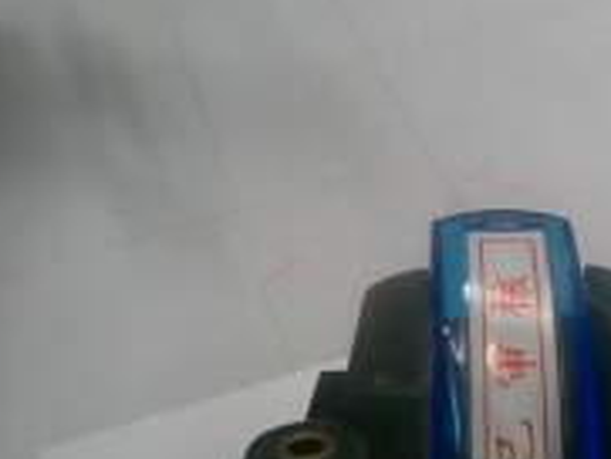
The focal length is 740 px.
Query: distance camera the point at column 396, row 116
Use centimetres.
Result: 36.8
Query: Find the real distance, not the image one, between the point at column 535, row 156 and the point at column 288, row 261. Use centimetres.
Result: 12.6
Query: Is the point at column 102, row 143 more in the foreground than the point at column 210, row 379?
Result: no
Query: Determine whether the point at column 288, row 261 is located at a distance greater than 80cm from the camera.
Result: no
